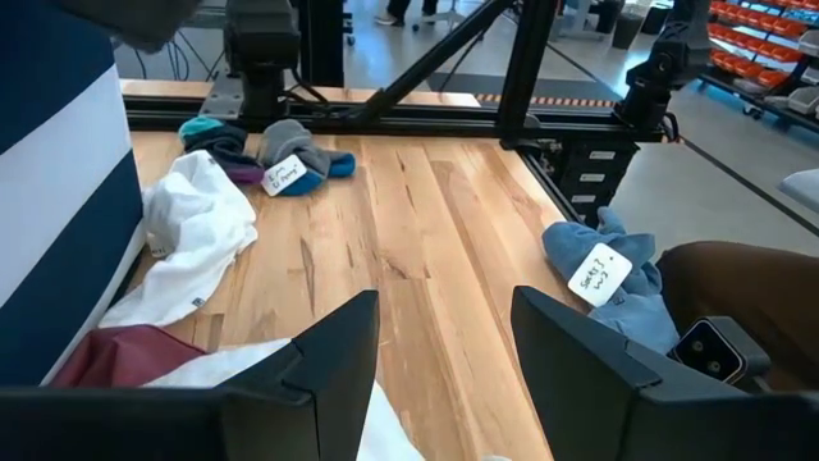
How much lateral travel brings the tool tip in line with the white cloth at (200,215)?
18.5 cm left, approximately.
How far forward, along the gripper's axis, is the white cloth at (200,215) from the tips of the jaws?
22.6 cm in the pointing direction.
